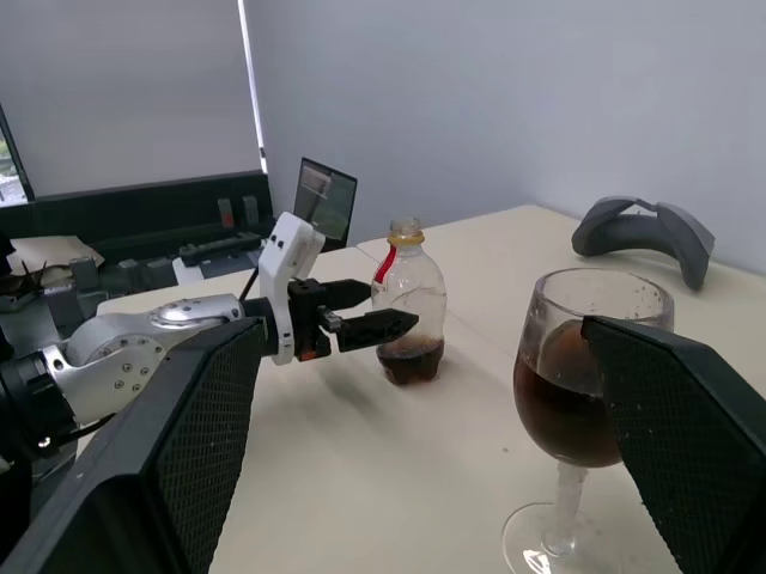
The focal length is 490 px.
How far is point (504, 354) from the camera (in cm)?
46.9
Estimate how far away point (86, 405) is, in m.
0.299
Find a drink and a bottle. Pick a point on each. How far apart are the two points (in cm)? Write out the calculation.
Drink: at (408, 359), depth ~ 42.8 cm
Bottle: at (408, 281), depth ~ 40.4 cm
Gap in the image plane ~ 6.9 cm
Depth gap = 42.8 - 40.4 = 2.4 cm
Distance = sqrt(gap in the image plane**2 + depth gap**2) = sqrt(6.9**2 + 2.4**2) = 7.3 cm
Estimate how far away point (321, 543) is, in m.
0.297
